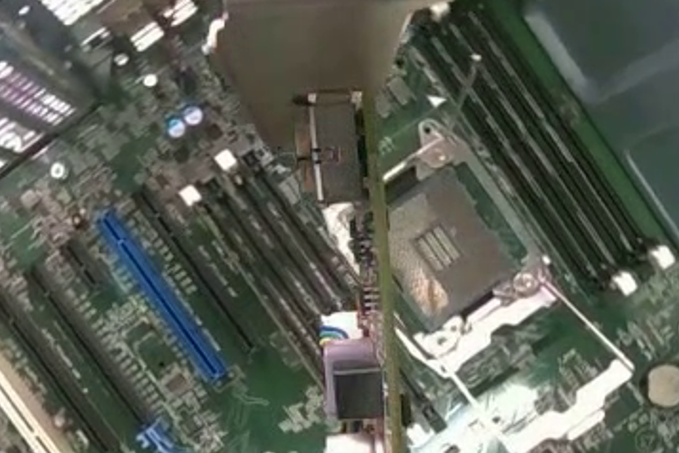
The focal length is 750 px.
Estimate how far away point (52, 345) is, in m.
0.345
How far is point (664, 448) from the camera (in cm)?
35.0
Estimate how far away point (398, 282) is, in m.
0.343
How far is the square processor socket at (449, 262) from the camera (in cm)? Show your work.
Real size ~ 6.0 cm
Edge pixels: (403, 194), (477, 303)
Size in the image = sqrt((477 - 403)**2 + (303 - 194)**2) = 132 px
Depth = focal length * real size / size in the image = 750 * 6.0 / 132 = 34.1 cm
